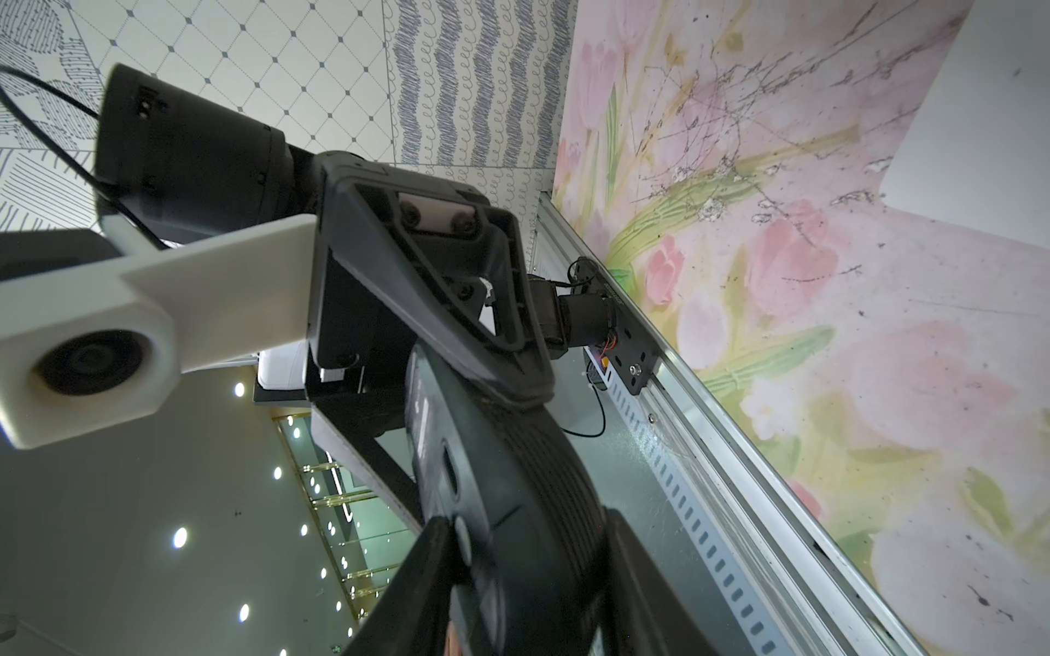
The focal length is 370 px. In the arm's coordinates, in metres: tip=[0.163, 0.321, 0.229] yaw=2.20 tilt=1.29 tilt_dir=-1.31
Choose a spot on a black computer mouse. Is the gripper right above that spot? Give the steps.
Black computer mouse: pixel (512, 482)
Going straight down, the gripper lands at: (1010, 430)
Offset right in the picture ≈ 0.015 m, ignoring height (the point only appears left of the landing spot because of the viewpoint)
Offset up in the picture ≈ 0.021 m, ignoring height (the point only appears below the landing spot because of the viewpoint)
Picture right, in the arm's axes = (cos(yaw), sin(yaw)) = (cos(2.20), sin(2.20)) = (-0.589, 0.808)
Picture up, in the arm's axes = (-sin(yaw), cos(yaw)) = (-0.808, -0.589)
Move = offset right × picture right + offset up × picture up = 0.015 × (-0.589, 0.808) + 0.021 × (-0.808, -0.589) = (-0.026, 0.000) m
New position = tip + move = (0.163, 0.321) + (-0.026, 0.000) = (0.137, 0.321) m
Distance to move = √((-0.026)² + 0.000²) = 0.026 m
Lined up (within 0.02 m)? 0.026 ≥ 0.02, so no
